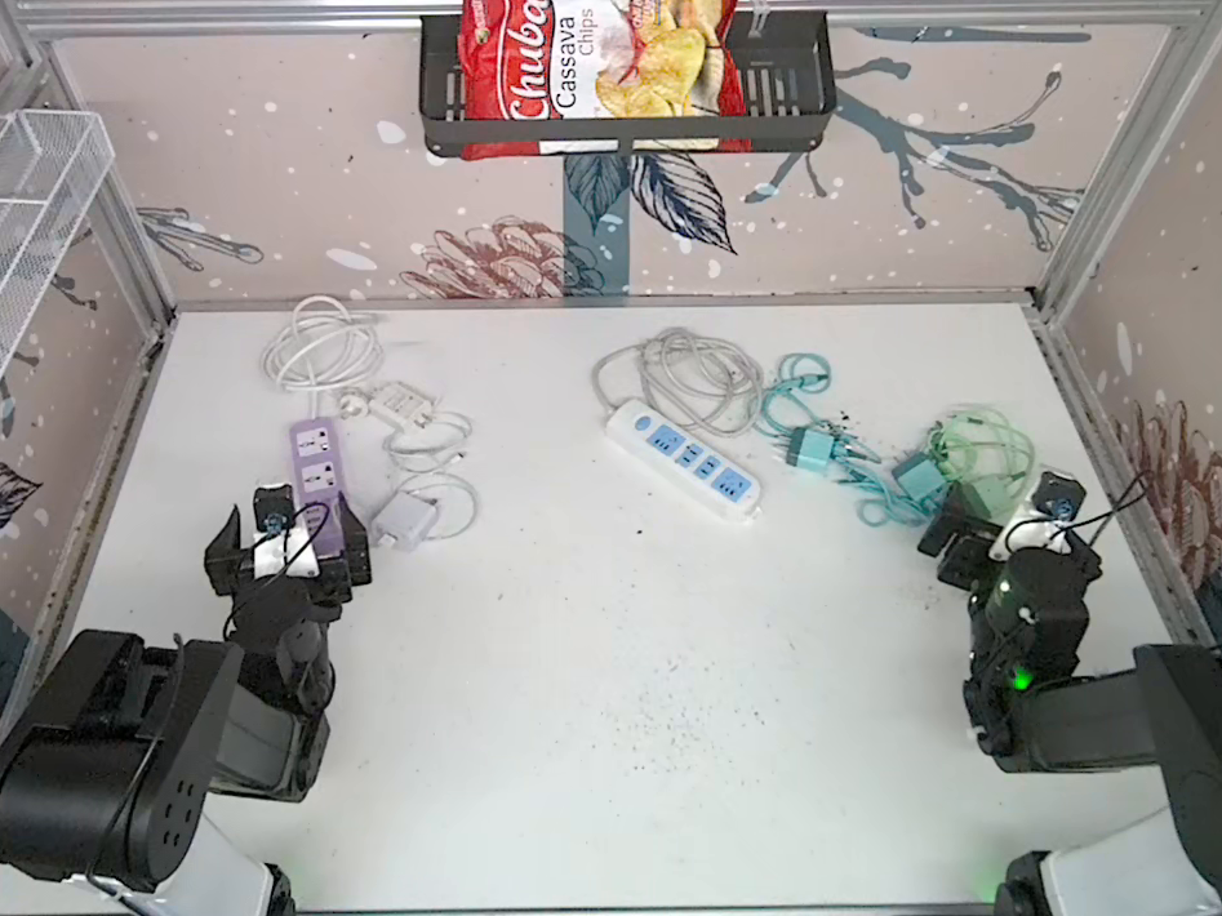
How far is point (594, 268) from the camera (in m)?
1.265
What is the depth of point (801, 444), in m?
1.063
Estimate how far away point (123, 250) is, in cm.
118.9
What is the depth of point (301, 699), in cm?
71.5
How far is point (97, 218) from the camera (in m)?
1.150
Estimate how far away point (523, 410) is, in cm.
112.1
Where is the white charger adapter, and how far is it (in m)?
(403, 399), 1.111 m
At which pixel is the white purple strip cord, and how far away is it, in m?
(333, 348), 1.187 m
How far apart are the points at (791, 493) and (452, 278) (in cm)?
53.5
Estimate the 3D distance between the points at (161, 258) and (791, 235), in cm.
83.1
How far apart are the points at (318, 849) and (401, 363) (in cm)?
57.0
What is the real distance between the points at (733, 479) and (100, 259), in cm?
82.4
